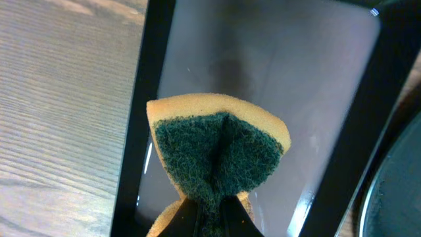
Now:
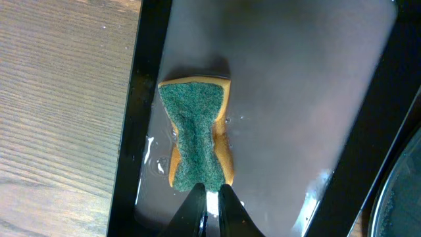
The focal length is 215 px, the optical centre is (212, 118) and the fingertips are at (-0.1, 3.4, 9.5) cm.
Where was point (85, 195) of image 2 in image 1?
[89, 196]
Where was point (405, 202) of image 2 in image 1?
[392, 202]
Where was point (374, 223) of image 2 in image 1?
[363, 222]
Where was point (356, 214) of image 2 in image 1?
[345, 213]
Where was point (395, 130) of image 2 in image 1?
[379, 133]
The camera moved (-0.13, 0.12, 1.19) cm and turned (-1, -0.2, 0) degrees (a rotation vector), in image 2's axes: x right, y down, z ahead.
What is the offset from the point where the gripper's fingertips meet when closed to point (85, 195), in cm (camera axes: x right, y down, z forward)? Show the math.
In image 1: (89, 196)
Lens distortion: small
Without the rotation = (89, 196) rotated by (1, 0.2, 0) degrees = (91, 192)
Shift in x = 91 − 85 = 6 px, too small to triangulate
Depth ≈ 21.7 cm
Right of the camera ≈ -13.0 cm
Down from the camera ≈ 7.8 cm
Offset = (right, down, depth) − fingertips = (-13.0, 7.8, 21.7) − (-0.1, 3.4, 9.5) = (-12.9, 4.4, 12.2) cm
Would the fingertips close on that exact spot? no
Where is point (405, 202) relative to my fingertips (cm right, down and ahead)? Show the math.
In image 1: (392, 202)
Lens distortion: small
Without the rotation = (392, 202) rotated by (1, 0.2, 0) degrees = (392, 198)
Shift in x = 392 − 405 = -13 px
Pixels from centre = 392 − 212 = 180 px
Depth = (focal length × move right − pixels from centre × move ahead) ÷ shift = (215 × (-0.13) − 180 × 1.19) ÷ (-13) = (-27.95 − 214.2) ÷ (-13) = -242.15 ÷ (-13) = 18.6 cm
Right of the camera ≈ 17.0 cm
Down from the camera ≈ 7.3 cm
Offset = (right, down, depth) − fingertips = (17.0, 7.3, 18.6) − (-0.1, 3.4, 9.5) = (17.1, 3.9, 9.1) cm
Would the fingertips close on that exact spot? no
